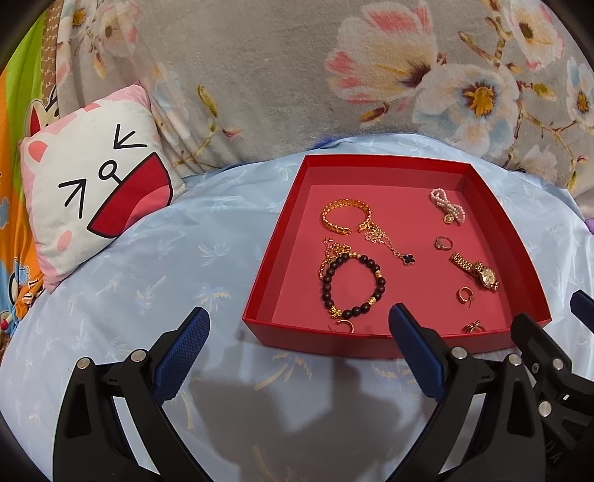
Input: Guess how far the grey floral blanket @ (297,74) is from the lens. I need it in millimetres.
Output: 292mm
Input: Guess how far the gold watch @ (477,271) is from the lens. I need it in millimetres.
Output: 173mm
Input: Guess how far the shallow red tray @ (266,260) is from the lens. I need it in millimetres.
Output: 174mm
